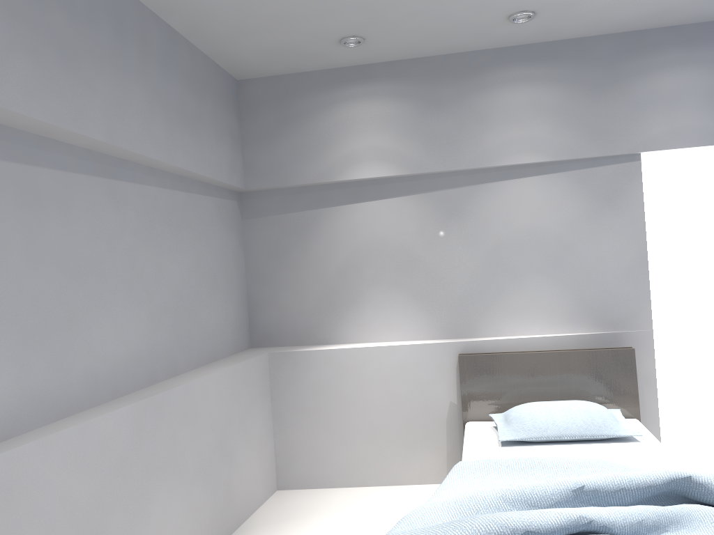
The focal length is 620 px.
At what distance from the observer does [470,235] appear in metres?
4.04

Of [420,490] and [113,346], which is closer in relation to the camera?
[113,346]

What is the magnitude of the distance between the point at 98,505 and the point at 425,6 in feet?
9.14

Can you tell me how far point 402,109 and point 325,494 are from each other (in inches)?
99.3

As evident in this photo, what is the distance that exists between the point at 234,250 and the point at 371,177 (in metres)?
1.04

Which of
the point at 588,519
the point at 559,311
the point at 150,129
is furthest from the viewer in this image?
the point at 559,311

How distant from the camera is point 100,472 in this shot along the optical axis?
2.38 meters

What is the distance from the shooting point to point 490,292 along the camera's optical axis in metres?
4.02

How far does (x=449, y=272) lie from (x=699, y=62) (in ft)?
6.47

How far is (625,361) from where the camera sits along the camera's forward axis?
12.0 feet

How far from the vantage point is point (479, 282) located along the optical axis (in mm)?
4034

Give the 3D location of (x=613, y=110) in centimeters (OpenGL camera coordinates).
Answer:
(159, 97, -383)

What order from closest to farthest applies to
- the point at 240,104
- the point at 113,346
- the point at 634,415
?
the point at 113,346, the point at 634,415, the point at 240,104

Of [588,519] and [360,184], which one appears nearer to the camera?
[588,519]

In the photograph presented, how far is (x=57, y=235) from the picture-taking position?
244 cm

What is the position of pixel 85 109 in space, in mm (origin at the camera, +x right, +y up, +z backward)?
(-1074, 627, -2446)

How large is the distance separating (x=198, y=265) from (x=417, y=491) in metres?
1.93

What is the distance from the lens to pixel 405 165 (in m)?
4.04

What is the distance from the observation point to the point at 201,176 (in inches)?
141

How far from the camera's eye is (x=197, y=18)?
3.19 m

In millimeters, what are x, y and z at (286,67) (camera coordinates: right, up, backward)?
(-459, 1307, -4046)

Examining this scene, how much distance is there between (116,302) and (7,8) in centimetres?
127

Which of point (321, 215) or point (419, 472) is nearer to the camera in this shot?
point (419, 472)
